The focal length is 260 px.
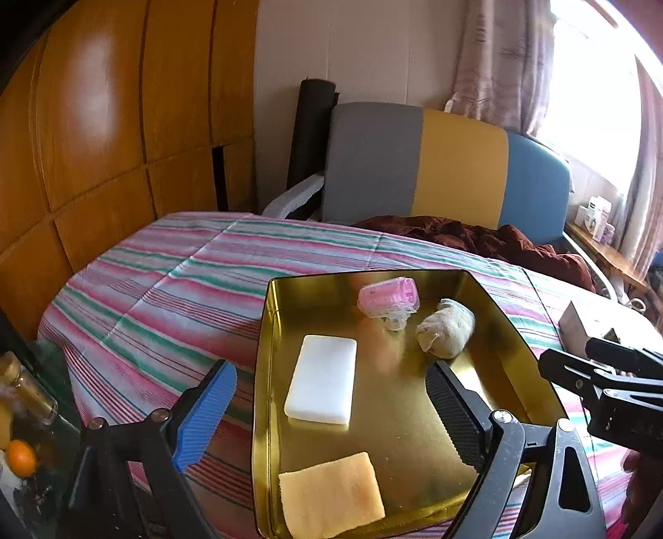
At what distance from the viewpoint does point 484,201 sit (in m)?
0.84

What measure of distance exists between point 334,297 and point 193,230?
1.397 ft

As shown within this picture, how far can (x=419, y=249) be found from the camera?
18.90 inches

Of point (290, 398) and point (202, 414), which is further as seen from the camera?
point (290, 398)

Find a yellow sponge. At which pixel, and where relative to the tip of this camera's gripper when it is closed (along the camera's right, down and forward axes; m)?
(332, 496), offset (0.002, 0.102, -0.002)

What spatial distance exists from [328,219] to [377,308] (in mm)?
853

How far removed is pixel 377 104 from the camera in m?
0.84

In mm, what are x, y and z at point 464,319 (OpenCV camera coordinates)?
(158, 34, 268)

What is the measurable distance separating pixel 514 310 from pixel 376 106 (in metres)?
0.94

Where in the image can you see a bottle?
[29, 390]

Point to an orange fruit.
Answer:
[21, 458]

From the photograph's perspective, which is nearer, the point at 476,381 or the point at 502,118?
the point at 476,381

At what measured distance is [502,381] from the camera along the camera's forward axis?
0.778 ft

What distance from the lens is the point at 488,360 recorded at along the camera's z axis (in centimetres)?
26.4

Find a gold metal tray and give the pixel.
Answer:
[265, 373]

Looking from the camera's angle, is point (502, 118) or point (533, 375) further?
point (502, 118)

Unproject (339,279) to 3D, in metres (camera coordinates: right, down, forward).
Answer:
(0.011, -0.013, 0.320)

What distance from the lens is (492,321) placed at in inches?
10.76

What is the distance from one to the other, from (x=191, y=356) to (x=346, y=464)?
213mm

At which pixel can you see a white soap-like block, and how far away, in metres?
[323, 384], 0.225 metres

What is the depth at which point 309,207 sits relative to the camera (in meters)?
1.07

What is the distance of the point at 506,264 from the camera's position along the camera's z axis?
1.545 ft
